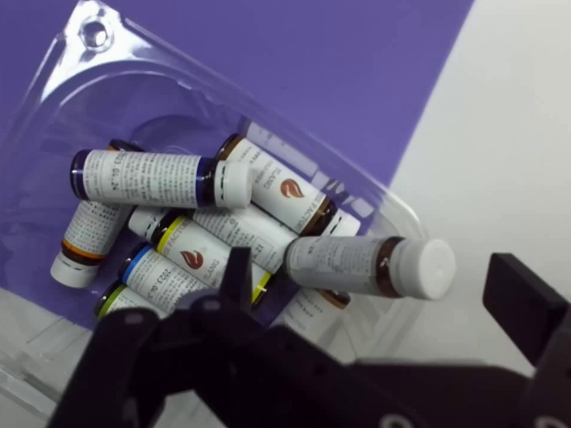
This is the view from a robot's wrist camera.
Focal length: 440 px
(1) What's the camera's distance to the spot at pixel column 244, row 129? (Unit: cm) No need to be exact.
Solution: 24 centimeters
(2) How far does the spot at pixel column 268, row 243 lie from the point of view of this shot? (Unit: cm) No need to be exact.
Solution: 21 centimeters
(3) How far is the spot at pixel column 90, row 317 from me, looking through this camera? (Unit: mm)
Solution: 257 millimeters
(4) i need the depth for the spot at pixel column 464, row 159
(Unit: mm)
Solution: 235 millimeters
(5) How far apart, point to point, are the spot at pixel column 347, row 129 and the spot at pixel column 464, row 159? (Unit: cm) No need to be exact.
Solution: 7 centimeters
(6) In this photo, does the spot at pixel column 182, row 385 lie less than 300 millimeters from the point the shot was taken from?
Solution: Yes
